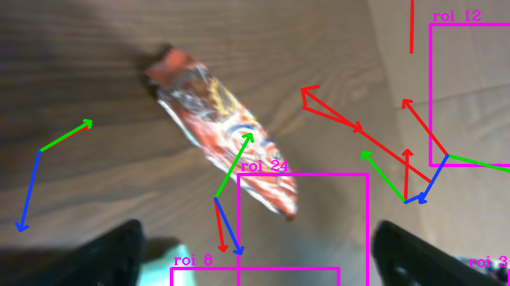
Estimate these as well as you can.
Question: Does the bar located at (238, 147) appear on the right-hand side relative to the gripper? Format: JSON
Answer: {"result": false}

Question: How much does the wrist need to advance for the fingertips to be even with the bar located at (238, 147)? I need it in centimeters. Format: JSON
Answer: {"result_cm": 10.7}

